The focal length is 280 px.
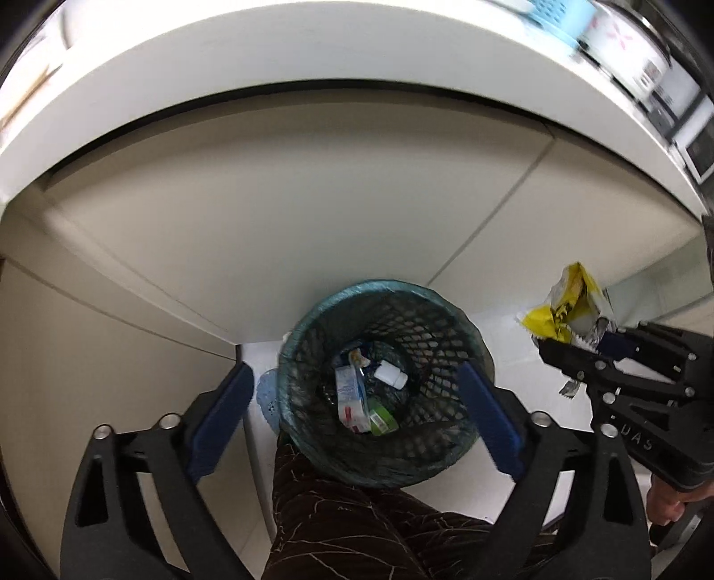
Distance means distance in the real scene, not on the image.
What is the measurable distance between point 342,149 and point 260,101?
2.47 inches

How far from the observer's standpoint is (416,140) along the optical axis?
0.514 ft

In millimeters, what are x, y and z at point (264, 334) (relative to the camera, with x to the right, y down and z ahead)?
(-228, 105, 669)

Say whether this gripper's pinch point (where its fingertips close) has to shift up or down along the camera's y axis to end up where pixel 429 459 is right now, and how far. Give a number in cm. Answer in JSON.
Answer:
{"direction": "down", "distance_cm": 18.6}

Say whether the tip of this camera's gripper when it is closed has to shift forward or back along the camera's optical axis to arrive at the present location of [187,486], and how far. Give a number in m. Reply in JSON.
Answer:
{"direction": "back", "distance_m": 0.087}

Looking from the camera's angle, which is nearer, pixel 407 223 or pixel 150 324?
pixel 407 223

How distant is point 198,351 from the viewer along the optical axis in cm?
45.4

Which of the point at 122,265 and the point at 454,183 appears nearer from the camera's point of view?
the point at 454,183

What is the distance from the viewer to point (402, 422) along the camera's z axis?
456 millimetres

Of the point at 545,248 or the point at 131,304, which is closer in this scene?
the point at 131,304

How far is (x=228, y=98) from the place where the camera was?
4.14 inches

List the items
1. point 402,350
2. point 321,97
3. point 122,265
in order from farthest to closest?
point 402,350 → point 122,265 → point 321,97

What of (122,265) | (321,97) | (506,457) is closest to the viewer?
(506,457)

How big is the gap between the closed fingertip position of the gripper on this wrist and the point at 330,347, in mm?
391

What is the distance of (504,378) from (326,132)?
101.0cm

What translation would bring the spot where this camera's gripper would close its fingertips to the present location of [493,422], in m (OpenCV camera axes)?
(0.046, 0.008, -0.055)

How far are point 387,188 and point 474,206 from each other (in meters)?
0.096

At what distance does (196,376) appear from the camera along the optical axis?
0.428 metres

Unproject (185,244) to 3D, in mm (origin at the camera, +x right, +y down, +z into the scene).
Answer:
(-163, -47, 227)

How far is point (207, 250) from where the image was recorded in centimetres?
24.7

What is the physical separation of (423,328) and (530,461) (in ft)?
1.321

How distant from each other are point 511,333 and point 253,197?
102.7 centimetres

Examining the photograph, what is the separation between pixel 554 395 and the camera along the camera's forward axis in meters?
0.858

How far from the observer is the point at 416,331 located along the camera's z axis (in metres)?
0.472

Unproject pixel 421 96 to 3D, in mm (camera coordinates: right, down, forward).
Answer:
(38, -111, 123)

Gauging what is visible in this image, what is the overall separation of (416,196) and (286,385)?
0.847 feet

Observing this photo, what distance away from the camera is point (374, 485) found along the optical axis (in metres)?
0.285
